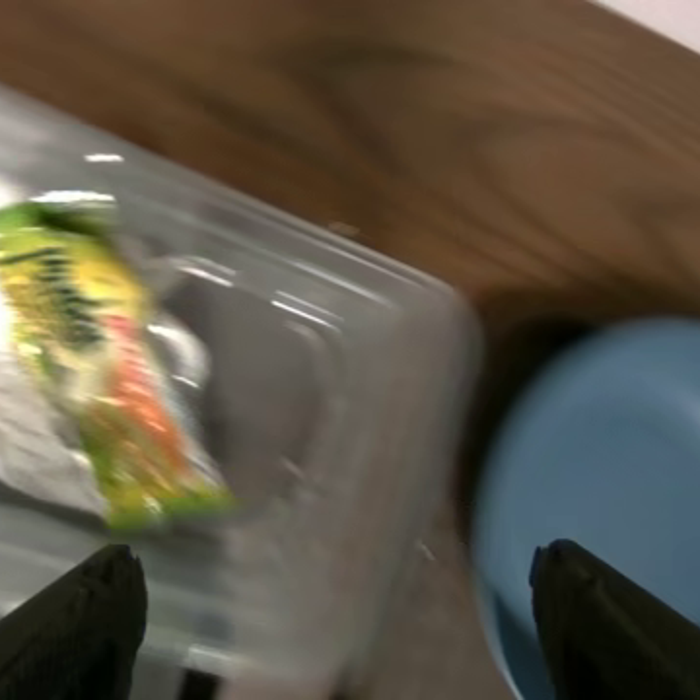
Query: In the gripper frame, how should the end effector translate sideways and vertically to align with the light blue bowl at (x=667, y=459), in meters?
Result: right: 0.179 m, down: 0.128 m
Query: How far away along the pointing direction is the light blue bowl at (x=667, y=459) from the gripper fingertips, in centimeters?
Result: approximately 20.7 cm
